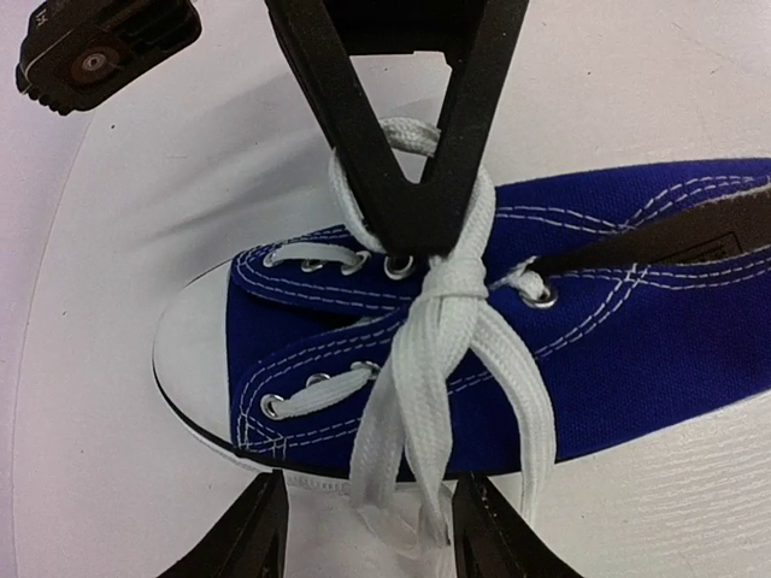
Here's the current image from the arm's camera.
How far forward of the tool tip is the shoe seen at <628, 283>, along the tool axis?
Roughly 0.6 inches.
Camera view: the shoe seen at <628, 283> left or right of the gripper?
Right.
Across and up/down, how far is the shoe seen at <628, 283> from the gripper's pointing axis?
2.4 inches to the right and 2.0 inches up.
